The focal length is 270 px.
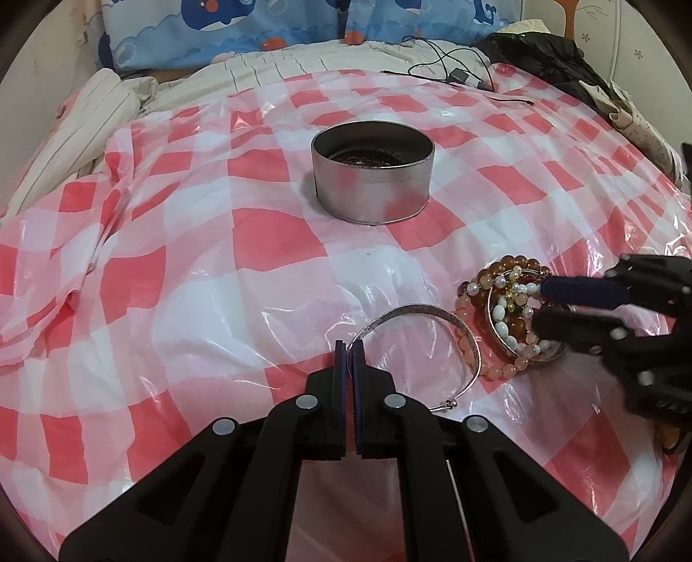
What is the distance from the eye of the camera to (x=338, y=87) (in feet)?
1.26

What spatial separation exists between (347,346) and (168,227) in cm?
15.4

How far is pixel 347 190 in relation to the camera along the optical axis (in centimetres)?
18.0

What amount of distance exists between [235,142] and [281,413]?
13.11 inches

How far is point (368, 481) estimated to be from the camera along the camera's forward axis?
0.293ft

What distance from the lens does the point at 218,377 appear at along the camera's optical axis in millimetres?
117

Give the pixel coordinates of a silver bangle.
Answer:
(414, 311)

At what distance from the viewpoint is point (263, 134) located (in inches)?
10.85

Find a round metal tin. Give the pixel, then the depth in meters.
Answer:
(371,194), 0.178 meters

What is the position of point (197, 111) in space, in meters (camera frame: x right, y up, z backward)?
(-0.260, 0.302, -0.347)

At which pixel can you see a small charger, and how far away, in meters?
(454,73), 0.495 meters

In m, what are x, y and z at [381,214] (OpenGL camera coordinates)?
(0.028, 0.049, -0.191)

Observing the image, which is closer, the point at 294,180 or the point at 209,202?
the point at 209,202

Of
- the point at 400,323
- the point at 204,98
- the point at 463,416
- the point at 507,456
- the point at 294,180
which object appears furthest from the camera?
the point at 204,98

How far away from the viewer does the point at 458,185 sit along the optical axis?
21.1 centimetres

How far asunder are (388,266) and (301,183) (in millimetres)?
119

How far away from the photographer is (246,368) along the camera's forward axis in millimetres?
122

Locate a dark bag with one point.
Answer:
(545, 56)

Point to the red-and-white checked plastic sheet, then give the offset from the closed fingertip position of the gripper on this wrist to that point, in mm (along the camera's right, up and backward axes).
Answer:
(194, 268), offset (-87, 42, -7)

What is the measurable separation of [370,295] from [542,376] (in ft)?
0.38

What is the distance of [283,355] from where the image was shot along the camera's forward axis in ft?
0.42

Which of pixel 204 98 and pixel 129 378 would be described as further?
pixel 204 98
